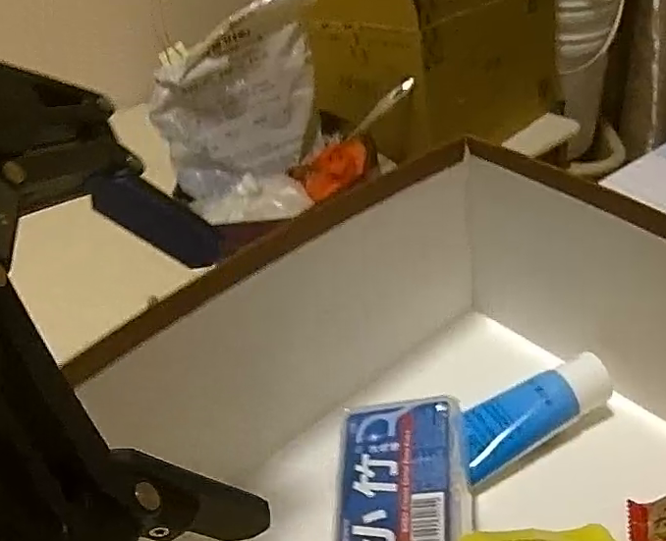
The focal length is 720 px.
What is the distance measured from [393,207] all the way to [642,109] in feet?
4.00

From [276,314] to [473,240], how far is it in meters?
0.12

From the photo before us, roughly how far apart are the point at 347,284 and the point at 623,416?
0.475 feet

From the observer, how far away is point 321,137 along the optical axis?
1.02 meters

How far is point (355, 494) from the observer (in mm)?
277

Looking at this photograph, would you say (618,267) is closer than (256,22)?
Yes

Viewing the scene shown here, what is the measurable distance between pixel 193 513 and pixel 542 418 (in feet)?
0.63

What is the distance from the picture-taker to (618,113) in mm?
1362

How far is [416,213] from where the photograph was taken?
13.44 inches

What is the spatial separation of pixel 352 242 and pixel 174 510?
0.608 feet

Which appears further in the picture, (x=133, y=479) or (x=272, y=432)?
(x=272, y=432)

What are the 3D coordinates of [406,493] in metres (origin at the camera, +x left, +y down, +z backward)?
(-0.027, 0.085, -0.267)

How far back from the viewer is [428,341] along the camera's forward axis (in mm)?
381

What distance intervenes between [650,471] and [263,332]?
0.599 ft

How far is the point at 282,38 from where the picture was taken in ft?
2.99

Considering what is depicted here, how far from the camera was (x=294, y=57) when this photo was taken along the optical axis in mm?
935

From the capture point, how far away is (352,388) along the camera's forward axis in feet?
1.18

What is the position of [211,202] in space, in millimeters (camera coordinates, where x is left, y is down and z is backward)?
(163, -92, -960)

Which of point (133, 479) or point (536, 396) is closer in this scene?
point (133, 479)

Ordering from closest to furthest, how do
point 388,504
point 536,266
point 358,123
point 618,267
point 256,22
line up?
point 388,504
point 618,267
point 536,266
point 256,22
point 358,123

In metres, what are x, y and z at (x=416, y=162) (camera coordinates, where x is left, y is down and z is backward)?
(-0.037, -0.050, -0.330)

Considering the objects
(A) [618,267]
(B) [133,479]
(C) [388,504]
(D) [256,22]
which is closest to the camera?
(B) [133,479]

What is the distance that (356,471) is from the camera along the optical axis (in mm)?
285
